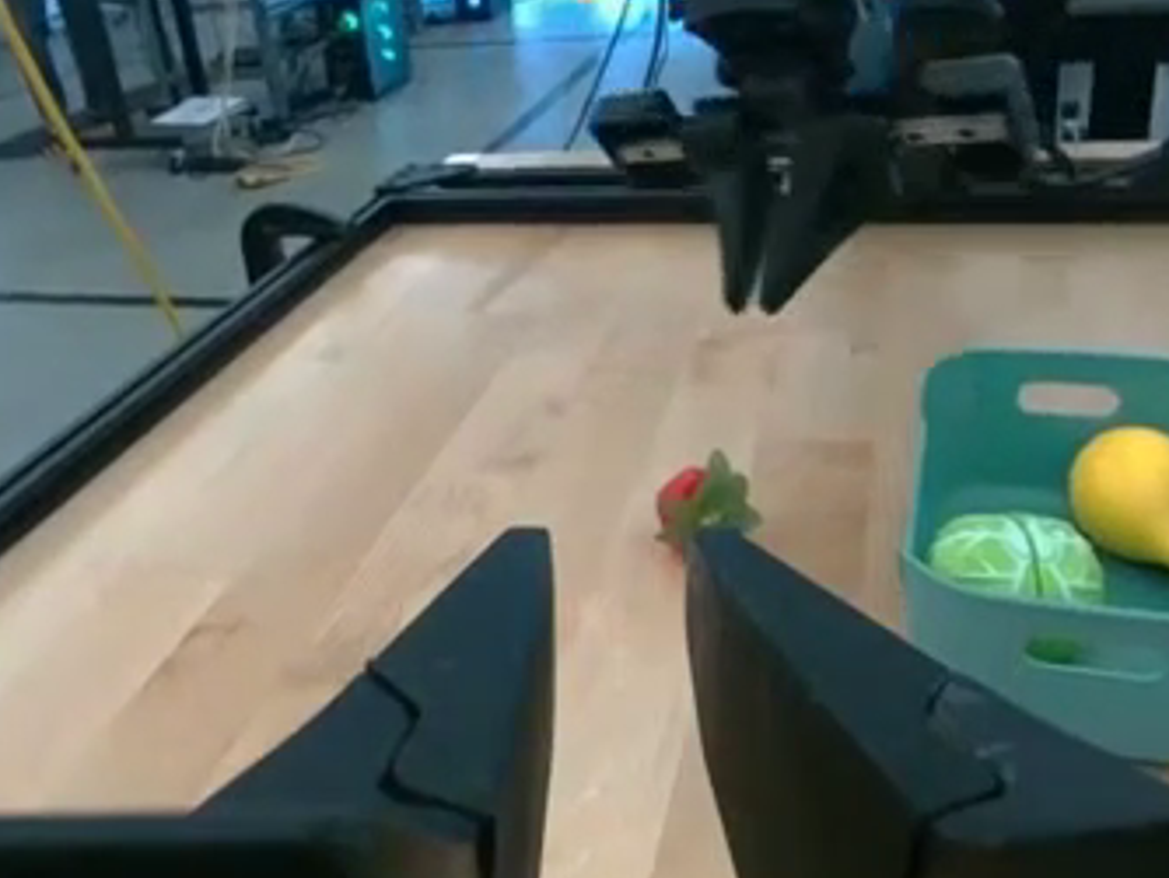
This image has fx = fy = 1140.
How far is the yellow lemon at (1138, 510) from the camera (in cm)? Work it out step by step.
Actual size ≈ 4.4 cm
Opposite edges: (1127, 559), (1156, 433)
Size in the image = √((1156 - 1127)² + (559 - 433)²) = 129 px
Distance = focal length × actual size / size in the image = 1140 × 4.4 / 129 = 38.9 cm
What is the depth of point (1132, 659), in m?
0.295
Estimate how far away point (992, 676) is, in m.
0.315
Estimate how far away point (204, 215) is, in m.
3.726
